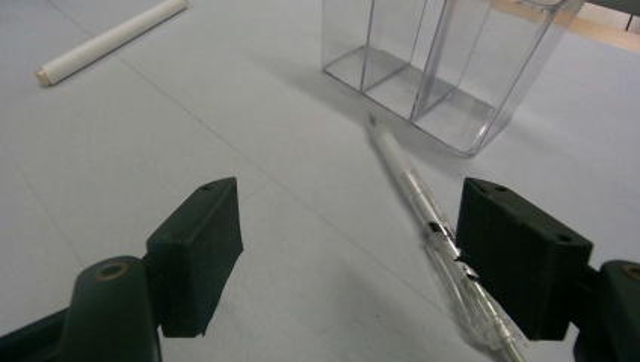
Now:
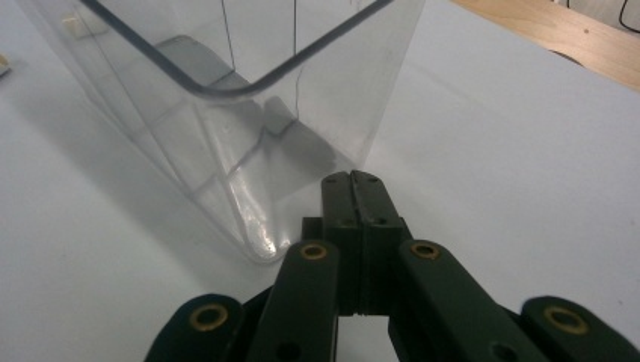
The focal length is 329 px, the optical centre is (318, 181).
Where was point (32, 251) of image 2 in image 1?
[204, 56]
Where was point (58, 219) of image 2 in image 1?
[214, 48]
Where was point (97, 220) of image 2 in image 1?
[231, 49]
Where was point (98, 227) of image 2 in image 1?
[232, 50]
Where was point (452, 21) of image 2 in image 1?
out of view
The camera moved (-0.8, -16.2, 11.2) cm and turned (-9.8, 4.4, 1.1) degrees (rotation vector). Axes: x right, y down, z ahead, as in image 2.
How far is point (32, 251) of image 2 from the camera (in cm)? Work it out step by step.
Same point in image 1: (204, 56)
Lens distortion: small
Without the rotation = (204, 56) rotated by (9.8, -4.4, -1.1) degrees = (160, -16)
Disparity in y = -16 - 251 = -267 px
Pixels from centre = -16 - 181 = -197 px
Depth = (focal length · move down - pixels from centre · move ahead) / disparity = (329 · (-16.2) - (-197) · 11.2) / (-267) = (-5329.8 - (-2206.4)) / (-267) = -3123.4 / (-267) = 11.7 cm
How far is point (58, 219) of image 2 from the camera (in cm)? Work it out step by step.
Same point in image 1: (214, 48)
Lens distortion: small
Without the rotation = (214, 48) rotated by (9.8, -4.4, -1.1) degrees = (171, -26)
Disparity in y = -26 - 219 = -245 px
Pixels from centre = -26 - 181 = -207 px
Depth = (focal length · move down - pixels from centre · move ahead) / disparity = (329 · (-16.2) - (-207) · 11.2) / (-245) = (-5329.8 - (-2318.4)) / (-245) = -3011.4 / (-245) = 12.3 cm
